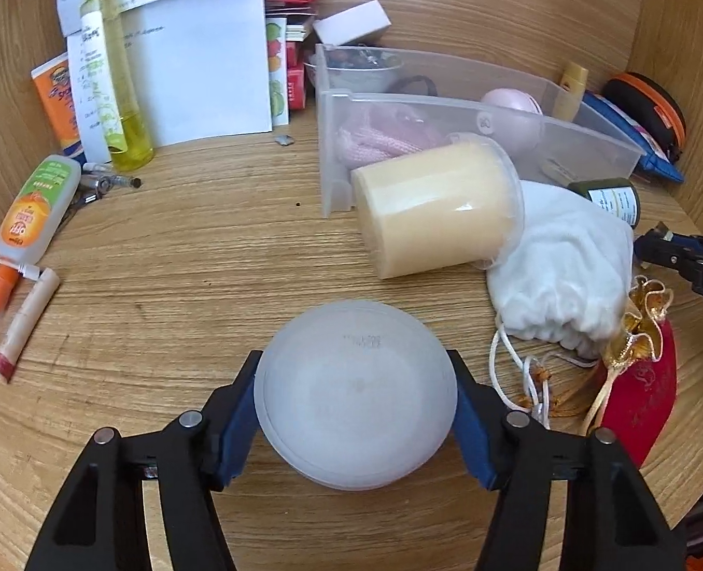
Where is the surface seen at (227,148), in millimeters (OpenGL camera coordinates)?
(-109, 119, -244)

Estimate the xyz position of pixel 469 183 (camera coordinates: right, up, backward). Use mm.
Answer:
(47, 41, -117)

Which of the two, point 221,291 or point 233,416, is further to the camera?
point 221,291

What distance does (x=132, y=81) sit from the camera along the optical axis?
19.6cm

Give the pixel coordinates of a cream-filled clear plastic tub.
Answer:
(437, 210)

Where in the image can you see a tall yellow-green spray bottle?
(111, 75)

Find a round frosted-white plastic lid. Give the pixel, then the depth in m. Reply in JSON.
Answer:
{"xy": [354, 397], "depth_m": 0.091}

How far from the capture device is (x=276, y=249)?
0.169 metres

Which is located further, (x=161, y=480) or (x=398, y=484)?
(x=398, y=484)

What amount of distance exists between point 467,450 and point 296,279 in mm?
111

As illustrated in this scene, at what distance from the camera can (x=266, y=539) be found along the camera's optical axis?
8.3 cm

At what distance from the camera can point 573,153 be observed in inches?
6.34

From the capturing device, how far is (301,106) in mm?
272

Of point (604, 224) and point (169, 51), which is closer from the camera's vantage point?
point (604, 224)

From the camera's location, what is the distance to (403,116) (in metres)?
0.140

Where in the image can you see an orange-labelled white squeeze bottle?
(38, 210)

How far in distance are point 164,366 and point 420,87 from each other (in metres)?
0.310

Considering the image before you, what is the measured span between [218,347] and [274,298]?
0.119 ft

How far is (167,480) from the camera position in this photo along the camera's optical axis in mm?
51

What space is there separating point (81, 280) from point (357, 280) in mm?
176

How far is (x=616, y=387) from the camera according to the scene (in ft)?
0.309
